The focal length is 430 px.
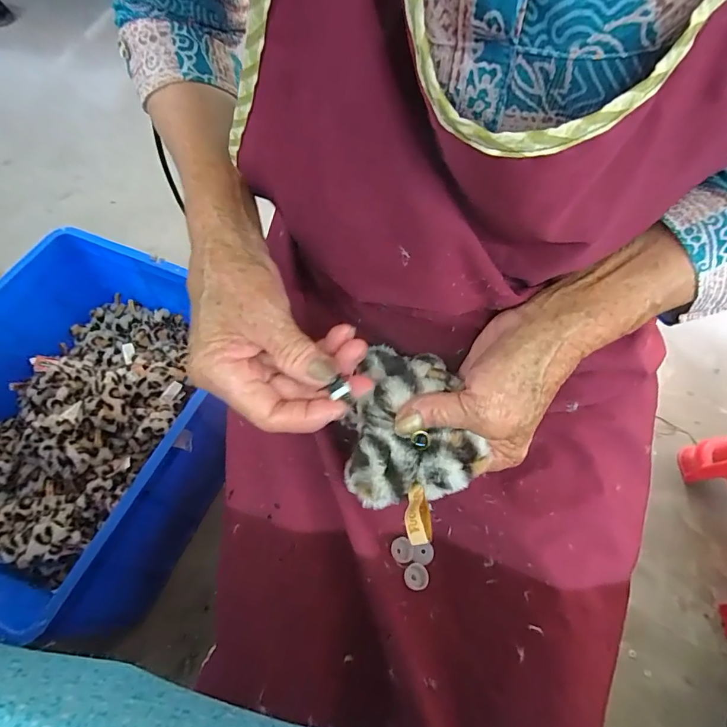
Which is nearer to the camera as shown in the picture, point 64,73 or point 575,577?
point 575,577

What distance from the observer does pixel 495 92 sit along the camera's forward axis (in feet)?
0.557

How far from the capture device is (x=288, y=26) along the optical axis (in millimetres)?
171

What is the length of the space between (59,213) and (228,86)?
1271 mm

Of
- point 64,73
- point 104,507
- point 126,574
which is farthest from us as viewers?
point 64,73

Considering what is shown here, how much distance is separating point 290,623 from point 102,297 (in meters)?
0.934

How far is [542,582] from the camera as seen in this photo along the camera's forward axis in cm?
26.8

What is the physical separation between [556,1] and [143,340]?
3.007ft

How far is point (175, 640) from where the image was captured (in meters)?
0.775

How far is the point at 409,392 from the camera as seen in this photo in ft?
0.862

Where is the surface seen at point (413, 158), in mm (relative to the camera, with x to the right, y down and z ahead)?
(21, -86, 180)

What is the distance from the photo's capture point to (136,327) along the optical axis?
0.914m

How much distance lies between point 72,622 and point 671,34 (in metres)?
0.787

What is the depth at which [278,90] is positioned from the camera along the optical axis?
196 mm

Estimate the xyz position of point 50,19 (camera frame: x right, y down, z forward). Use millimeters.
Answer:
(-1106, -1215, 1512)

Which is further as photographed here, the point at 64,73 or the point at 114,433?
the point at 64,73

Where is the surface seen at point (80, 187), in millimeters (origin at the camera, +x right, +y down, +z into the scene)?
(-861, -536, 1303)

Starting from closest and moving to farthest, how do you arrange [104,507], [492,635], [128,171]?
1. [492,635]
2. [104,507]
3. [128,171]

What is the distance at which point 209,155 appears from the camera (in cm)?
27.0

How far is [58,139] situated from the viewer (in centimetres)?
141.4

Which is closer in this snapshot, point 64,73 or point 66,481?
point 66,481

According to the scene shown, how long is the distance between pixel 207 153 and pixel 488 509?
0.298 meters

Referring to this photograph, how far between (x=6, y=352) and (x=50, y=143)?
0.975 meters
